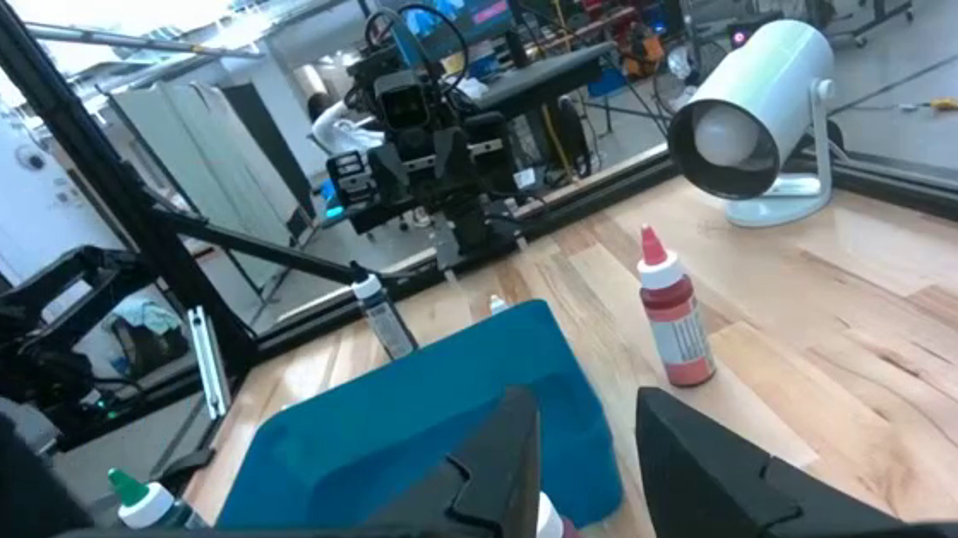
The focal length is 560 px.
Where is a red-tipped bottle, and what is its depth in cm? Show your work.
Position in the image: (667, 298)
Edge pixels: (647, 312), (694, 297)
Size in the image = sqrt((694 - 647)^2 + (312 - 297)^2) = 49 px
Actual size ≈ 3.2 cm
Distance = focal length * actual size / size in the image = 560 * 3.2 / 49 = 36.6 cm
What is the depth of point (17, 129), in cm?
355.2
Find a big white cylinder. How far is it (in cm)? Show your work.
Position in the image: (751, 100)
Edge pixels: (709, 78), (800, 135)
Size in the image = sqrt((800 - 709)^2 + (135 - 78)^2) = 107 px
Actual size ≈ 9.6 cm
Distance = focal length * actual size / size in the image = 560 * 9.6 / 107 = 50.2 cm
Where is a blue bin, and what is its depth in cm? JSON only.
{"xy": [340, 453], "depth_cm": 46.9}
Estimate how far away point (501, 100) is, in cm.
126.7
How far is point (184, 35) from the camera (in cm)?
407.1
